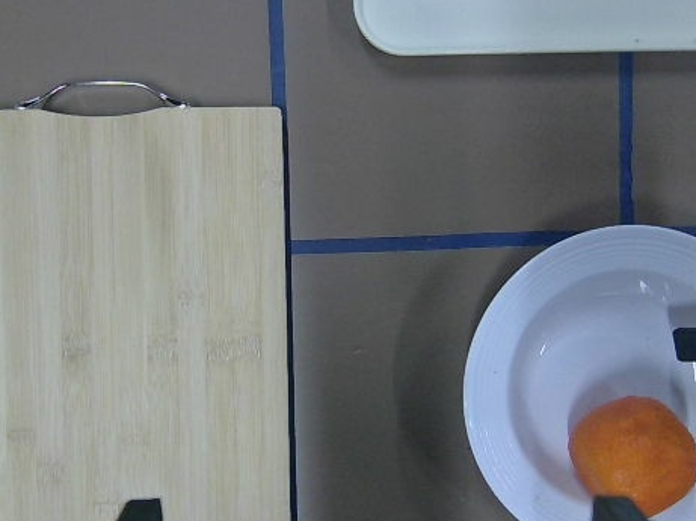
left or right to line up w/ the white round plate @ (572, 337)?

right

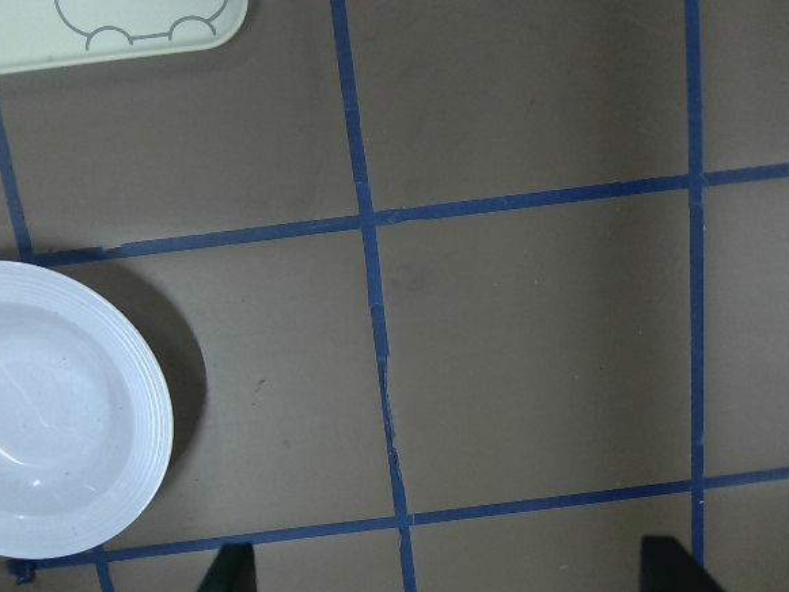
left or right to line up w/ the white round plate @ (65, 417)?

left

